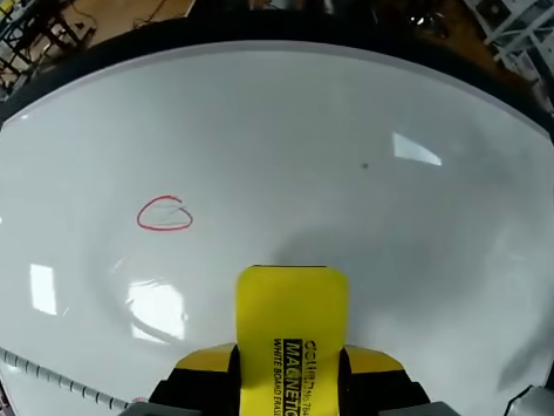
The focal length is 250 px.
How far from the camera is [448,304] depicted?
5.84 inches

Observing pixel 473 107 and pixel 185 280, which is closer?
pixel 185 280

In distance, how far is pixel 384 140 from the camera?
0.169m

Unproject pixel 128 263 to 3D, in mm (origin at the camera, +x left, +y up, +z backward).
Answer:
(109, -36, -153)

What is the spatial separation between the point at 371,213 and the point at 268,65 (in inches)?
5.63

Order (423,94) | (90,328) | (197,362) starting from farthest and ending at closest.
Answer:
(423,94), (90,328), (197,362)

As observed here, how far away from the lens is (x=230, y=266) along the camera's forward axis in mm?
153

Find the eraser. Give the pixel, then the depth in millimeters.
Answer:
(292, 347), 84 millimeters

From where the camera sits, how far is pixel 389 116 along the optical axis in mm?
173

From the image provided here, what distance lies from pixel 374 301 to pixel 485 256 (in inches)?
4.65

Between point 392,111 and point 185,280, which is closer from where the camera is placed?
point 185,280

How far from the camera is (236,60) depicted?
0.594ft

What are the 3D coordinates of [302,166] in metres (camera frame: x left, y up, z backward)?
(-0.017, 0.028, -0.164)

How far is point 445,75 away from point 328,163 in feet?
0.583

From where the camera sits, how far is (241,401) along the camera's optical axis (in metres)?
0.080

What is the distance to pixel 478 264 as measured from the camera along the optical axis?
0.504ft

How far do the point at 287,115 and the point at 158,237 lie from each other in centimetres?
12.4

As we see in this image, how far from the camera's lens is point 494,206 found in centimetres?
16.2
